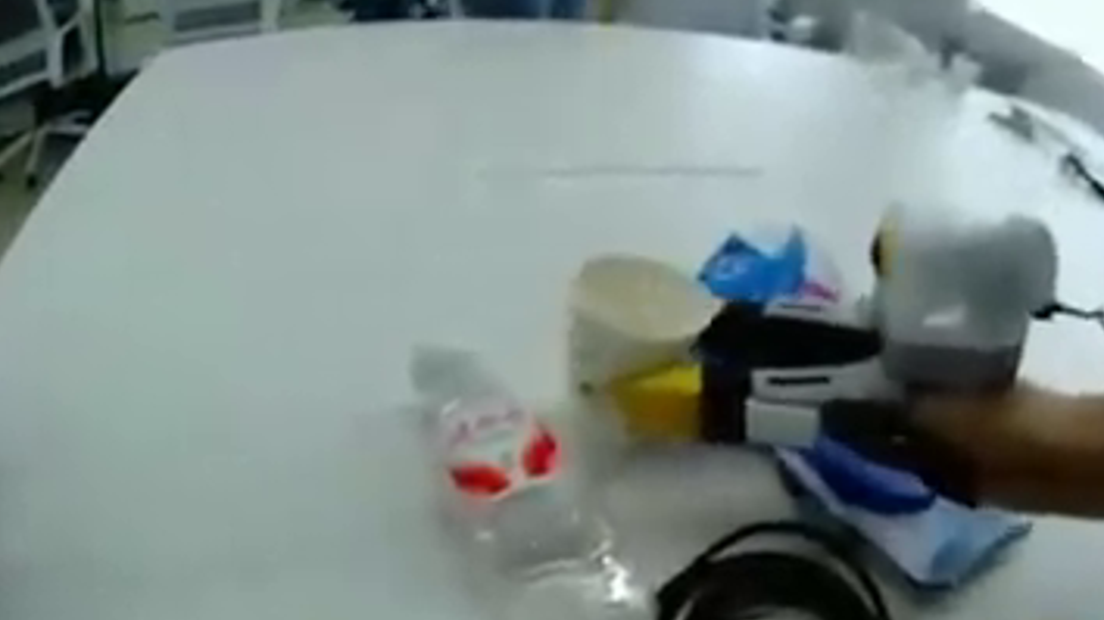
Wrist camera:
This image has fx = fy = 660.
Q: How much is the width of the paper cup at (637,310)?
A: 6.5 cm
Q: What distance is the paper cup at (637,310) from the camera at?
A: 31.0 cm
